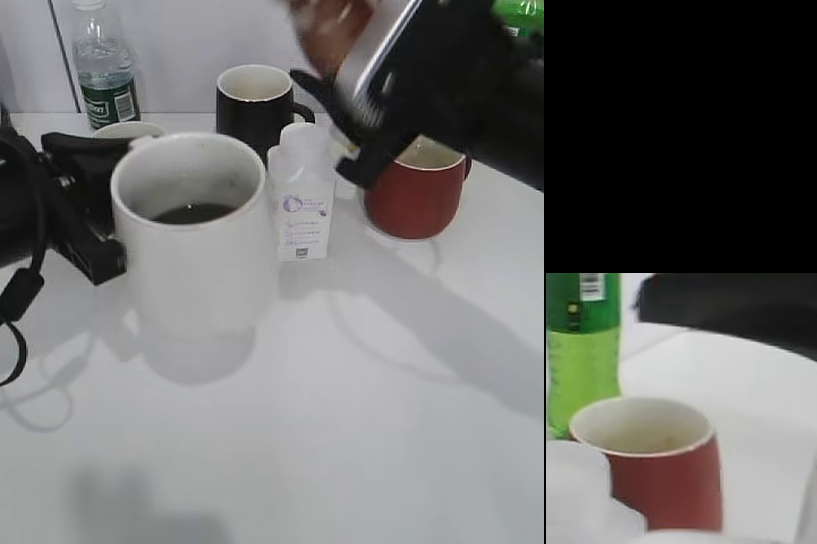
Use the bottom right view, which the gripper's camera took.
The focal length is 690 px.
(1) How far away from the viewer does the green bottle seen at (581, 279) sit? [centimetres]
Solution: About 48 centimetres from the camera.
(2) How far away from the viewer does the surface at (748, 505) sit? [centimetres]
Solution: About 46 centimetres from the camera.
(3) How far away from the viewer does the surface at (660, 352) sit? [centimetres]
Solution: About 75 centimetres from the camera.
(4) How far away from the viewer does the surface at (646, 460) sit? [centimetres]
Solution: About 34 centimetres from the camera.
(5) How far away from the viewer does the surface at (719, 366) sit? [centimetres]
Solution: About 70 centimetres from the camera.
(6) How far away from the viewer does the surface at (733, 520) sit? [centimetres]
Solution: About 44 centimetres from the camera.
